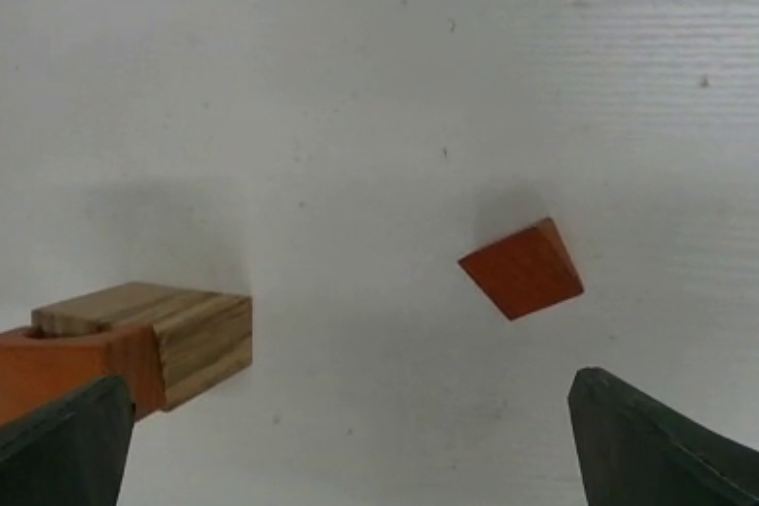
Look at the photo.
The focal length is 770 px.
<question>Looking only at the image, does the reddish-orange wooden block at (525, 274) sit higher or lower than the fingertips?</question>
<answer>Higher.</answer>
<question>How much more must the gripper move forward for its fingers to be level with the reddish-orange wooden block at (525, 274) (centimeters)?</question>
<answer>Approx. 8.7 centimeters.</answer>
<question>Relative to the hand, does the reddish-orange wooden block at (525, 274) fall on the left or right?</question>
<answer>Right.</answer>
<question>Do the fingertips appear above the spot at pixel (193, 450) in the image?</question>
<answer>Yes.</answer>
